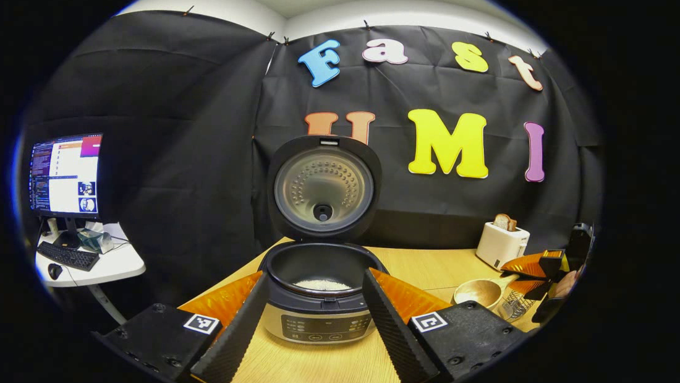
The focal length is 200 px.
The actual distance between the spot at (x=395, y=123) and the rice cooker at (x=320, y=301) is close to 75.3cm.
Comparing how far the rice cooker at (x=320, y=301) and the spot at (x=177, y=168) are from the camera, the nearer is the rice cooker at (x=320, y=301).
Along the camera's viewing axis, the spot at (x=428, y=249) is 74.6cm out.
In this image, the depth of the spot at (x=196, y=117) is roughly 63.1cm.
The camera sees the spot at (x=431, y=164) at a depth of 70.1cm.
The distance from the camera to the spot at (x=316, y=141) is 32.2cm.
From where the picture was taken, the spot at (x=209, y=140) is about 70.6cm away.
